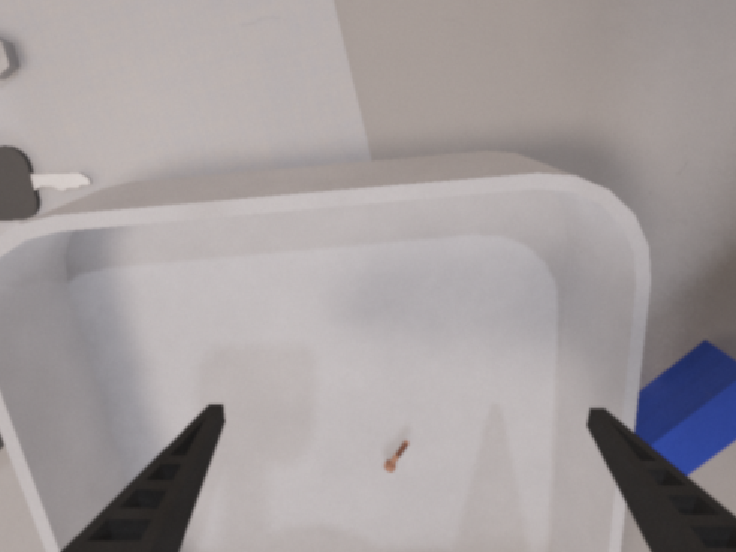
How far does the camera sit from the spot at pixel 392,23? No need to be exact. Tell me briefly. 0.18 m from the camera.
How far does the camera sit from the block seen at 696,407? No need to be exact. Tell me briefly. 0.21 m from the camera.
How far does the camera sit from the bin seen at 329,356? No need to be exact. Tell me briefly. 0.22 m from the camera.
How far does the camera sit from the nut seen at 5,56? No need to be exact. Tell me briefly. 0.17 m from the camera.
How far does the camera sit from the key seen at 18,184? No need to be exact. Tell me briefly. 0.19 m from the camera.
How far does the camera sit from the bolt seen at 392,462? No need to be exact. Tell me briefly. 0.24 m from the camera.
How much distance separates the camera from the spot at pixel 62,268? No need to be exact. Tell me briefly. Its depth is about 0.20 m.
